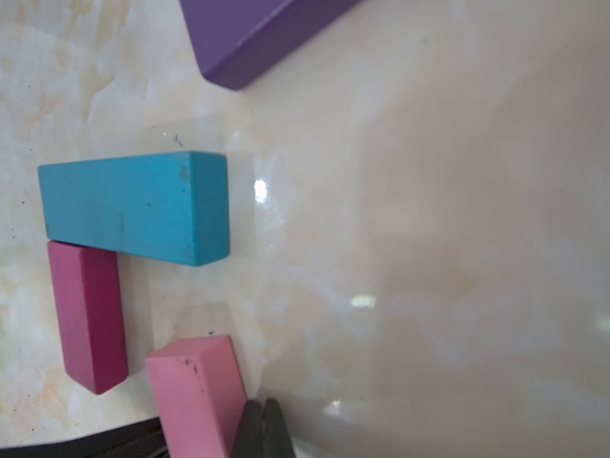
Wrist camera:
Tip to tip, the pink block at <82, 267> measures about 57 millimetres.
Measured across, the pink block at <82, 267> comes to 29 millimetres.
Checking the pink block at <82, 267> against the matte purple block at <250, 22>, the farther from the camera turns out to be the pink block.
